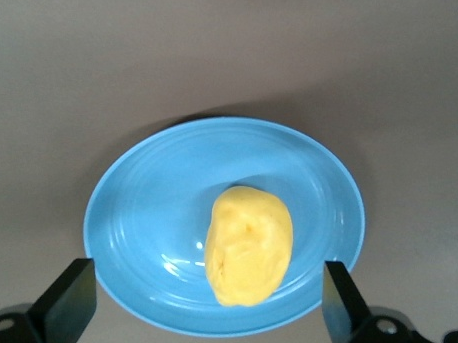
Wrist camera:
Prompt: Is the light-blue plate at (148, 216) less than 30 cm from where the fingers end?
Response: Yes.

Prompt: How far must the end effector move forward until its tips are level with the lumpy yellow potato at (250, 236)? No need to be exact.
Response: I'd say 8 cm.

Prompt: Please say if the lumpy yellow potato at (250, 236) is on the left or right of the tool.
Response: That's right.

